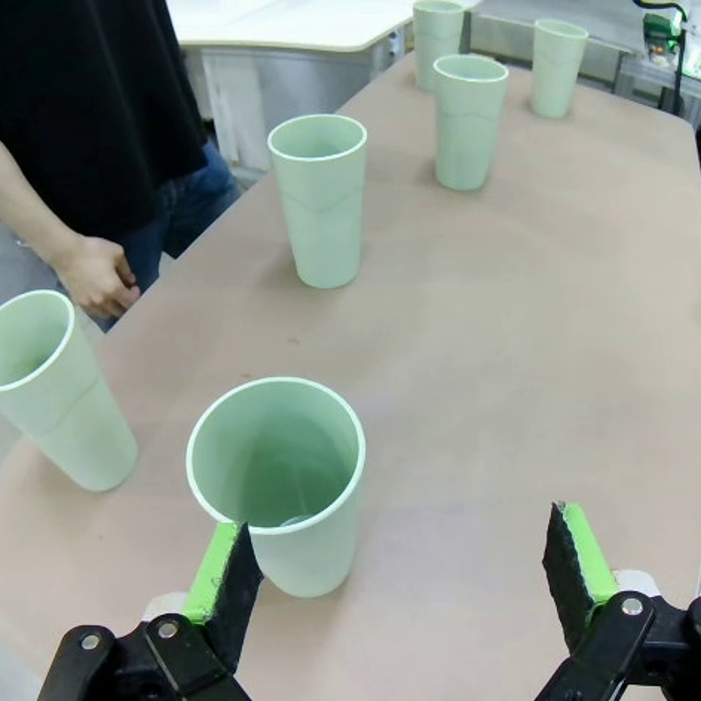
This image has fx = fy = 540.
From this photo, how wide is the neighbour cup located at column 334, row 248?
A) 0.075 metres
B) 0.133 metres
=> A) 0.075 metres
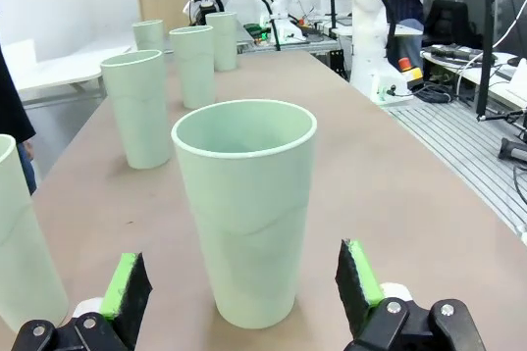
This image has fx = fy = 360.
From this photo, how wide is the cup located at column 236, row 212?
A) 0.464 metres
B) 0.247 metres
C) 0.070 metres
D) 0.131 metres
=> C) 0.070 metres
